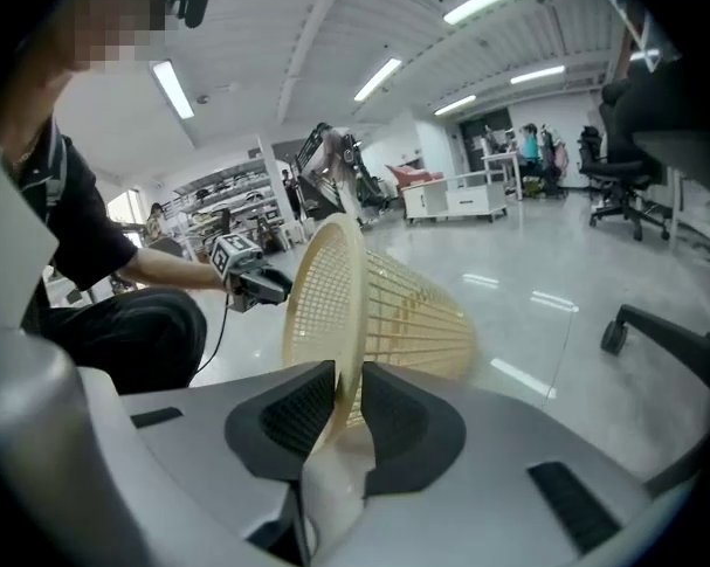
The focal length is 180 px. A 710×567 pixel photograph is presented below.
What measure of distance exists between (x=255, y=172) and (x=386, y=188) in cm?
401.9

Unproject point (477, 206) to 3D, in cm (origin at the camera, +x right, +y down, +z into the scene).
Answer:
(103.9, -64.2, 124.2)

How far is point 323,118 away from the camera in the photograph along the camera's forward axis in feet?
11.022

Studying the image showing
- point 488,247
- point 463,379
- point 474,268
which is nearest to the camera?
point 463,379

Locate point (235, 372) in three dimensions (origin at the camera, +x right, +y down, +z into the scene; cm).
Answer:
(-41.2, 31.3, 50.8)

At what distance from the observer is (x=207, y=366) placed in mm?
560

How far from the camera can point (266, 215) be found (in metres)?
3.142

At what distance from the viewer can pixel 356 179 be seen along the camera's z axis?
2033mm

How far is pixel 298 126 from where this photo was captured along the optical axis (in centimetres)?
324.4

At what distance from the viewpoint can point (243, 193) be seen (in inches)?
116.33

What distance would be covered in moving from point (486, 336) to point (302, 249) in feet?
8.093

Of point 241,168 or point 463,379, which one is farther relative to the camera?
point 241,168

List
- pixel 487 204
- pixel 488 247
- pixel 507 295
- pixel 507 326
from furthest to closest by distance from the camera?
pixel 487 204 → pixel 488 247 → pixel 507 295 → pixel 507 326

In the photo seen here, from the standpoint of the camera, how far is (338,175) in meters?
2.042

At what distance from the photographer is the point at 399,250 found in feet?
3.798

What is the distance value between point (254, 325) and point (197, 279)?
0.550m

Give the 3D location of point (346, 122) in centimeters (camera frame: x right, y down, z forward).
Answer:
(-19.7, -432.8, 370.4)

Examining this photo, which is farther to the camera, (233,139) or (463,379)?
(233,139)

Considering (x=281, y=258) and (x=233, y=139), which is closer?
(x=281, y=258)

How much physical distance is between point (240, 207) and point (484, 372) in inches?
150.83

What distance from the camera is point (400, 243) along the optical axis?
1320 millimetres

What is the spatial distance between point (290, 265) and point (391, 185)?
4.961 meters

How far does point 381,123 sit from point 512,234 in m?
5.454
